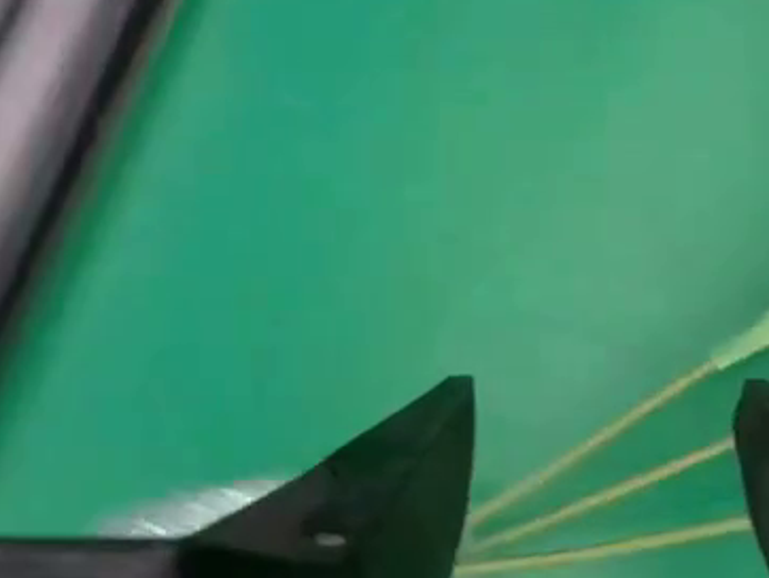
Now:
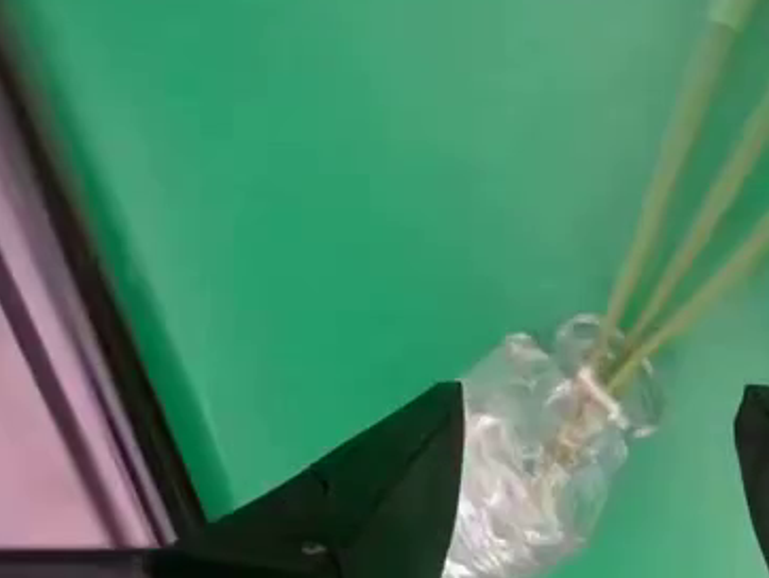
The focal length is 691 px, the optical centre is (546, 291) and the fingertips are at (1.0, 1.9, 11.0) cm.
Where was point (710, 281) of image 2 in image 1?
[567, 551]
